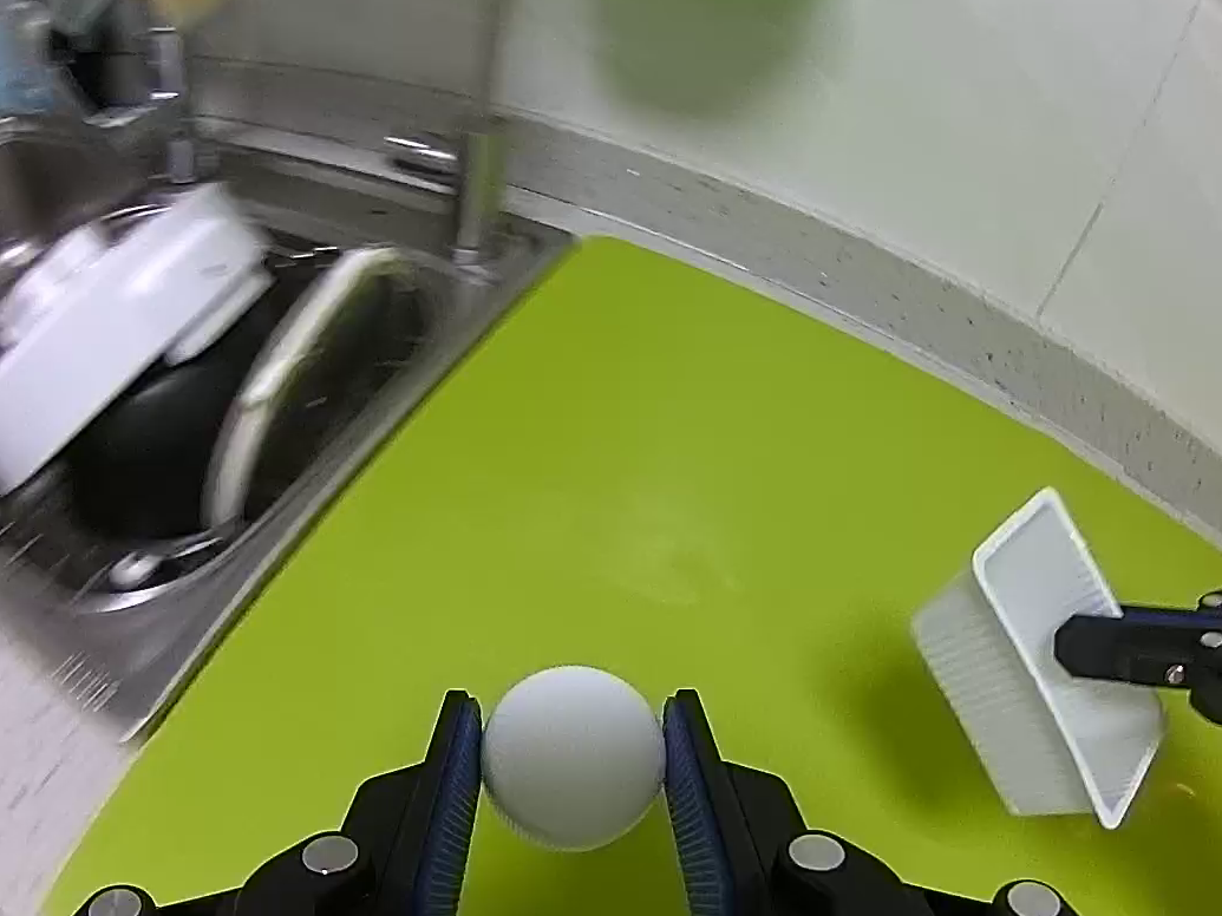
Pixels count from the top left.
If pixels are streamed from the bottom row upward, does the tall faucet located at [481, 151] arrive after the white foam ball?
yes
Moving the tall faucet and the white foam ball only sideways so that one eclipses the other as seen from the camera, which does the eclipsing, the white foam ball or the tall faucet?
the white foam ball
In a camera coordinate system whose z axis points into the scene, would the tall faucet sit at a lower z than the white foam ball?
no
